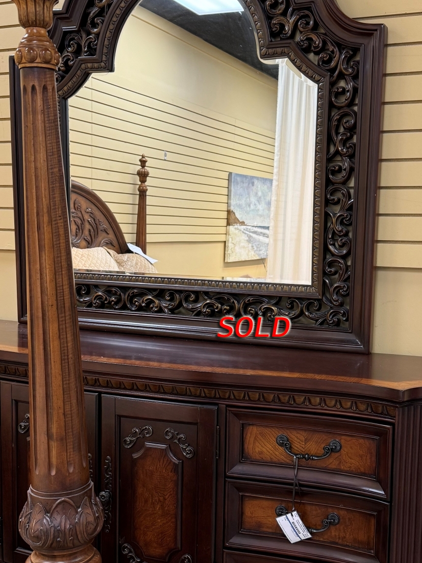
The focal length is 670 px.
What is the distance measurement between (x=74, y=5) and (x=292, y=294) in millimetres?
1246

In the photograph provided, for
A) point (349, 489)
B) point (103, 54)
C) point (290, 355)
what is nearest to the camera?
point (349, 489)

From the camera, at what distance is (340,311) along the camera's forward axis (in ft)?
6.78

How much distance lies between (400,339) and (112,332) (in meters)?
0.99

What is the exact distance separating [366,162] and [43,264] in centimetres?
113

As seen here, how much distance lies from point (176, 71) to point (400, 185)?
82 cm

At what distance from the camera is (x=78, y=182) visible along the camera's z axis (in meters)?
2.45

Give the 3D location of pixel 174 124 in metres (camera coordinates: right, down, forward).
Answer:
(-0.12, -0.51, 2.25)

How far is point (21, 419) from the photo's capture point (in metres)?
2.00

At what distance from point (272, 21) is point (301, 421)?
1237 millimetres

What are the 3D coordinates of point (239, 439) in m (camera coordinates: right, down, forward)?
(0.08, 0.42, 1.73)

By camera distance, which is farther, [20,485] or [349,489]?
[20,485]

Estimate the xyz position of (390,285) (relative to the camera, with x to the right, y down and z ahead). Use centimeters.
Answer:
(57, 1, 209)

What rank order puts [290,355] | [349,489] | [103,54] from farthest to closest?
[103,54] → [290,355] → [349,489]

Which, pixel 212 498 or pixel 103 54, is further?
pixel 103 54

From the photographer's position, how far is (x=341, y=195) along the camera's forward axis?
6.77 ft

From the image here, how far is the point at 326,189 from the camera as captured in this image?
2.08m

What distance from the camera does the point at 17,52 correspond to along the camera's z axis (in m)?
1.33

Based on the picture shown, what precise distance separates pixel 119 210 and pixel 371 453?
123cm

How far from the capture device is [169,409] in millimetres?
1780

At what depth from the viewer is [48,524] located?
1.29 metres

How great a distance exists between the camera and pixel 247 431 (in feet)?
5.67

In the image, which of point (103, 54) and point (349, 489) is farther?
point (103, 54)
